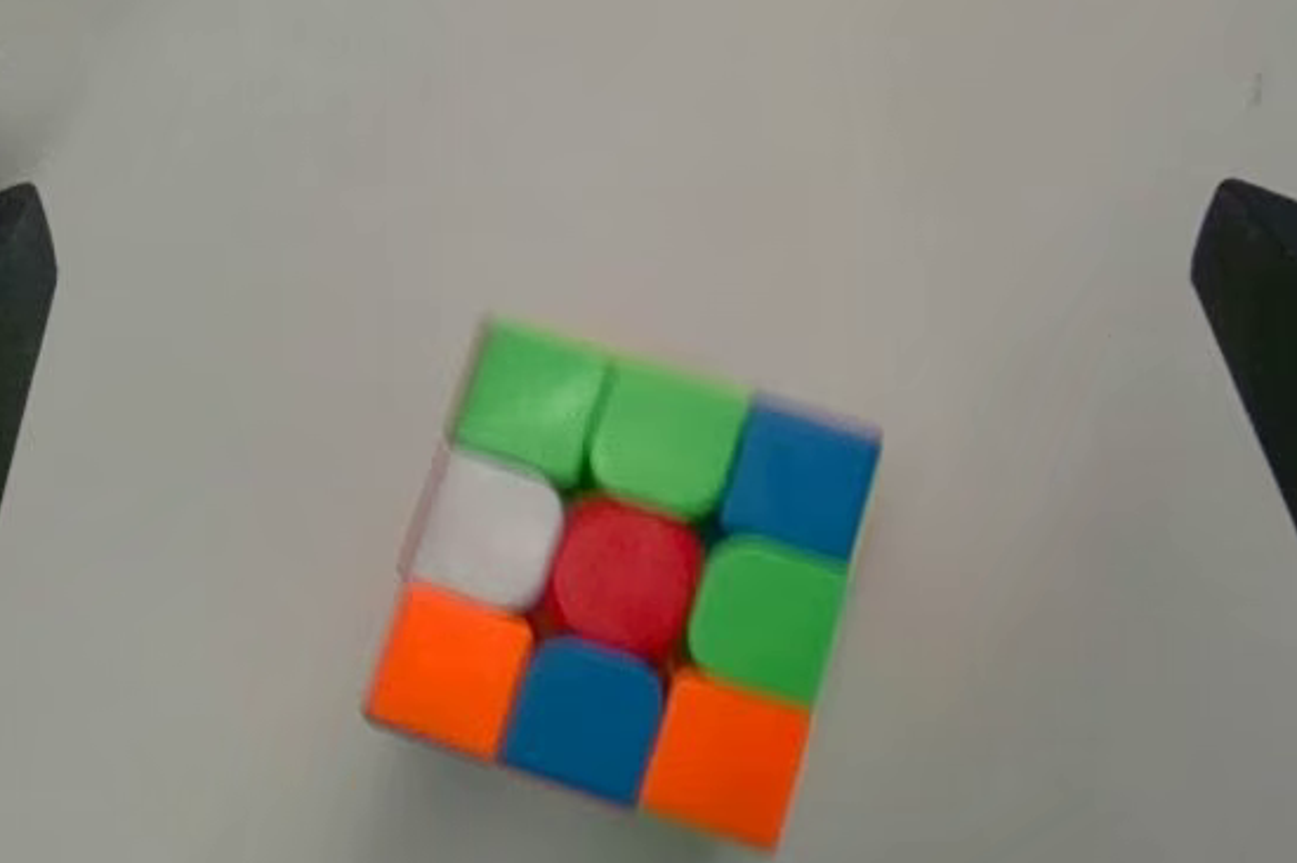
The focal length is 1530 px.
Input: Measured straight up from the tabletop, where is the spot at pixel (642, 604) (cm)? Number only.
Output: 5.8
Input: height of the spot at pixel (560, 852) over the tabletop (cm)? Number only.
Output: 0.0
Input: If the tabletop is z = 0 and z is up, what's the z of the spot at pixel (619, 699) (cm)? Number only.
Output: 5.8
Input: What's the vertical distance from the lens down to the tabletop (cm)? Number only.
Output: 25.9
